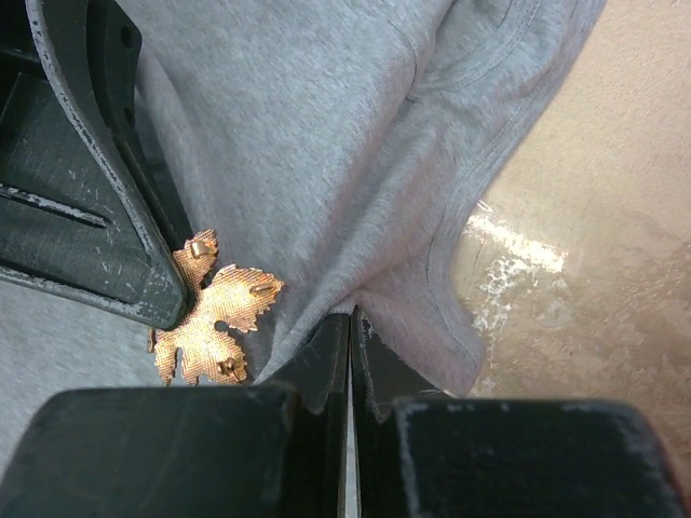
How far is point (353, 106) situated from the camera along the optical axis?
19.7 cm

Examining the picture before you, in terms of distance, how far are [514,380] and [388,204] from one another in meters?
0.113

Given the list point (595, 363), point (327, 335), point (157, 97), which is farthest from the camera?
point (595, 363)

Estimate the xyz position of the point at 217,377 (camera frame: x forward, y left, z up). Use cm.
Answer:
(12.4, 4.0, -3.3)

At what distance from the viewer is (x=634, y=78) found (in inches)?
7.88

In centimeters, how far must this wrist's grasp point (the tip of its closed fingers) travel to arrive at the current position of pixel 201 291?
5.1

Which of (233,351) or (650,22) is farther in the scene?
(650,22)

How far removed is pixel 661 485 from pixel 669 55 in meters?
0.240

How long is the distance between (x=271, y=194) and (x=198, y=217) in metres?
0.036

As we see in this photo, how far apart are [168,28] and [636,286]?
26.4cm

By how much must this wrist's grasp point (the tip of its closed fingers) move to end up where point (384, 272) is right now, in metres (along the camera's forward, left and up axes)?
(0.046, -0.016, 0.015)

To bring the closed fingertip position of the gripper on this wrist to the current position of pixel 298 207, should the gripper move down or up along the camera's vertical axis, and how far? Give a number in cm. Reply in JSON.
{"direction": "up", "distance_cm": 4.5}

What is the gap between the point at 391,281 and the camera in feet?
0.653

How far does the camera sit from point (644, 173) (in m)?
0.203

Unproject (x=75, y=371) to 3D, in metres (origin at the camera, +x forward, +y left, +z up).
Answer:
(0.240, 0.160, -0.061)

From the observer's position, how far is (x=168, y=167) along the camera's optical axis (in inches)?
7.45

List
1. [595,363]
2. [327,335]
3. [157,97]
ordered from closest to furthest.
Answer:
[327,335] → [157,97] → [595,363]

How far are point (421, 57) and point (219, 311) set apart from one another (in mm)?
149

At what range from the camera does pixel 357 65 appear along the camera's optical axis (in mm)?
198

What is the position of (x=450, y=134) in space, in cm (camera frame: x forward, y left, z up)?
(20.3, -4.6, 6.3)

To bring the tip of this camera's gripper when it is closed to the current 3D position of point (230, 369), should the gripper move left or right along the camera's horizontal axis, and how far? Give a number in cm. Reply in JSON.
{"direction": "left", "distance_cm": 3.5}

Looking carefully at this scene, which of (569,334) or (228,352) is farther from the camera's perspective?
(569,334)

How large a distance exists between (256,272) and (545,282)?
150 millimetres

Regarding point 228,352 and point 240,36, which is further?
point 240,36

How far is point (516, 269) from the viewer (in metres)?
0.213

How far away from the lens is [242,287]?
0.418 ft

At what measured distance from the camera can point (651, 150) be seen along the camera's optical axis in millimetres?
202
